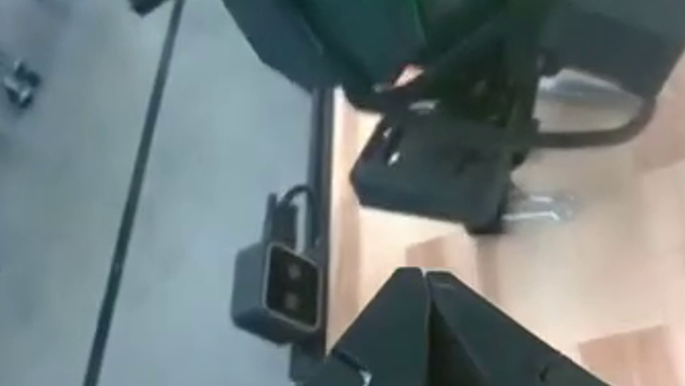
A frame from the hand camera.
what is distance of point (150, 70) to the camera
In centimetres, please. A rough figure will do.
263 cm.
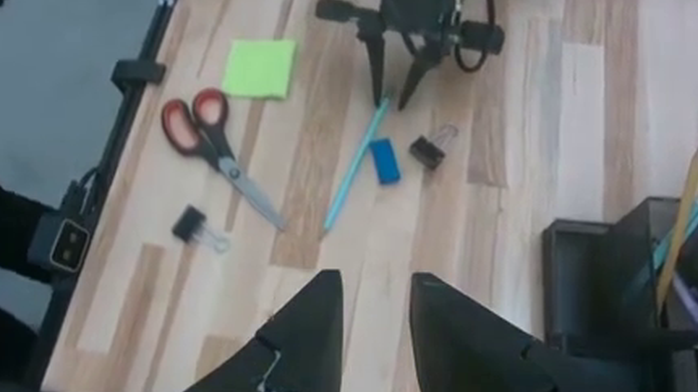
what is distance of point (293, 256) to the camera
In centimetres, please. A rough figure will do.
51 cm.
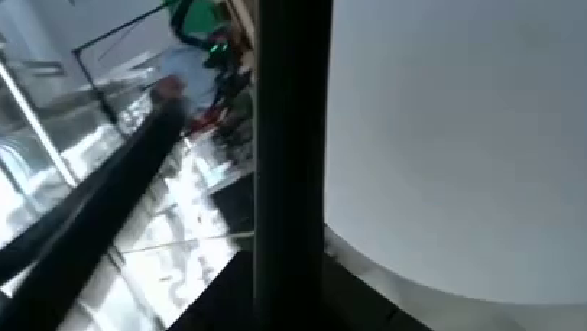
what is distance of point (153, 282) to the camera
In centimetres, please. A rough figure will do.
269 cm.
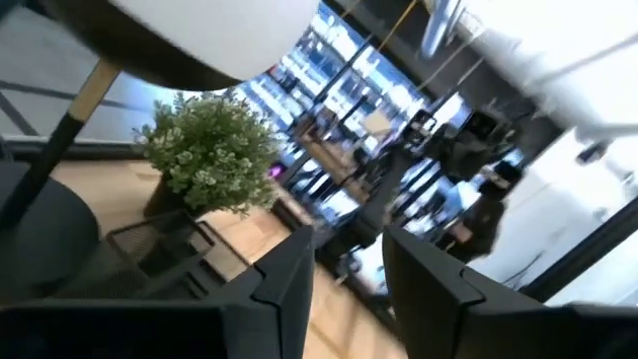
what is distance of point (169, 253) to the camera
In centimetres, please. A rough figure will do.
36 cm.
